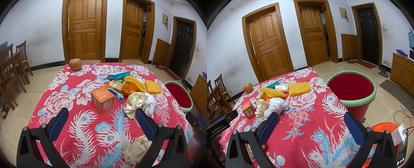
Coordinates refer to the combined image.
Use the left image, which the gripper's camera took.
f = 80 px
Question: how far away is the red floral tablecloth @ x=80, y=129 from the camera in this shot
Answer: Close to 16.4 cm.

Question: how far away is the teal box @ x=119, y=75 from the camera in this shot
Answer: Close to 30.4 cm.

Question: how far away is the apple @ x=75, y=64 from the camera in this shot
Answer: Close to 36.7 cm.

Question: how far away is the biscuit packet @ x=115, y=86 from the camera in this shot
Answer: Close to 26.9 cm.

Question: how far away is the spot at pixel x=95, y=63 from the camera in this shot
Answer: Close to 48.0 cm.

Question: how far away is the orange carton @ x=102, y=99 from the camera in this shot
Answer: Close to 18.9 cm.

